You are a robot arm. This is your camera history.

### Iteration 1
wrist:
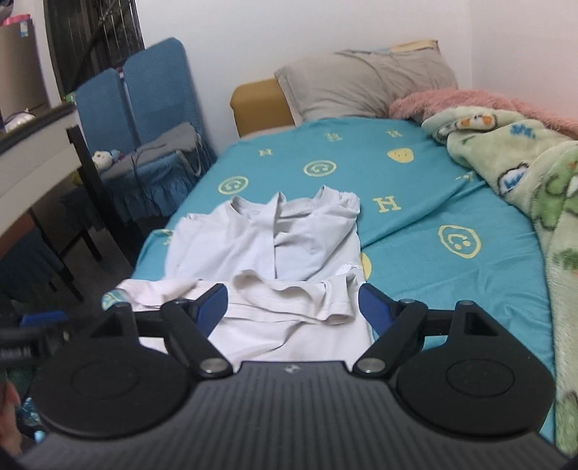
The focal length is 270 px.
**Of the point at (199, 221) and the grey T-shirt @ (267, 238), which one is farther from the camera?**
the point at (199, 221)

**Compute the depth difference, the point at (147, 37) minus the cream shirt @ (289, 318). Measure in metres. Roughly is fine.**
about 0.68 m

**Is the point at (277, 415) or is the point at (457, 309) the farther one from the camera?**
the point at (457, 309)


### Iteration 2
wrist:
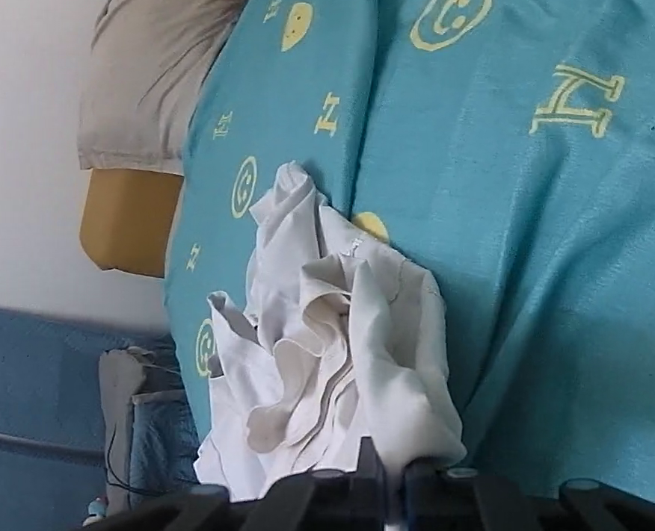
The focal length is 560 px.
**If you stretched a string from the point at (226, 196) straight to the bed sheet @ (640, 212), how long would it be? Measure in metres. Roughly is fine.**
about 0.58 m

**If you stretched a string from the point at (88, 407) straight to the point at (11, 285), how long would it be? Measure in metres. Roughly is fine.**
about 0.38 m

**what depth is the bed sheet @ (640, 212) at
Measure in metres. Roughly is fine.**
about 0.18 m

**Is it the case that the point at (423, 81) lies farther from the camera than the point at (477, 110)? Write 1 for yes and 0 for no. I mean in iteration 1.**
1

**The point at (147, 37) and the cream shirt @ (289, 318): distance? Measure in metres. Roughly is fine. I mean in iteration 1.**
about 1.43 m


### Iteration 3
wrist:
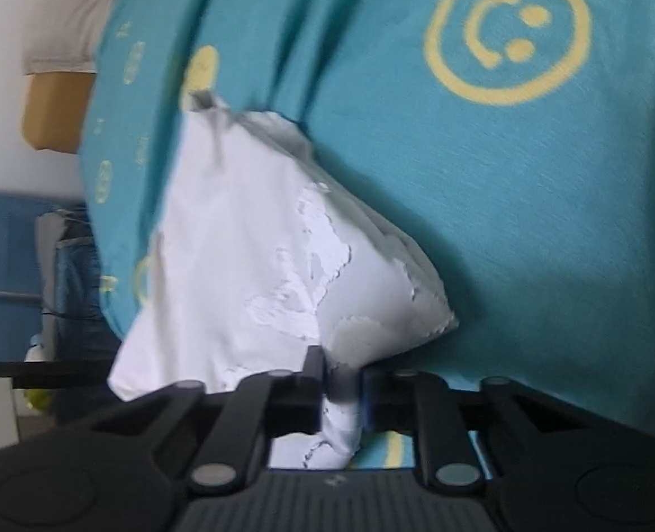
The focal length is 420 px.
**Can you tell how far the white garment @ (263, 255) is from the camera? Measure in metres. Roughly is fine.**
about 0.18 m

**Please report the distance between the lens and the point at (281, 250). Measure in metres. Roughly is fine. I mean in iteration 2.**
about 0.39 m

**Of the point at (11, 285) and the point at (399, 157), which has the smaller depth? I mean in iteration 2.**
the point at (399, 157)

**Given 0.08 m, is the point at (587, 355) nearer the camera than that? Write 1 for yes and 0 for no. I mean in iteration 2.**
0

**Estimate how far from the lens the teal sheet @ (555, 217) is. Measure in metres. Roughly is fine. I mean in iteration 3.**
about 0.12 m

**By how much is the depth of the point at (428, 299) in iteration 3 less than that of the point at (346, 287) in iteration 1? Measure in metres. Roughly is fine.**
0.13 m

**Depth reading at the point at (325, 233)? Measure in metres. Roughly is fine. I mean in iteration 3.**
about 0.14 m

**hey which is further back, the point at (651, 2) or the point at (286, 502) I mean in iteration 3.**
the point at (651, 2)

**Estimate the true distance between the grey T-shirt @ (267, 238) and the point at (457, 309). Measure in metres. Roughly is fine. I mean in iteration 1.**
about 0.29 m

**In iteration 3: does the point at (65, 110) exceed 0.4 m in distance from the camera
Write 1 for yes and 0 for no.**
1

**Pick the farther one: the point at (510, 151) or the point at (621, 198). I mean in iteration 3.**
the point at (510, 151)

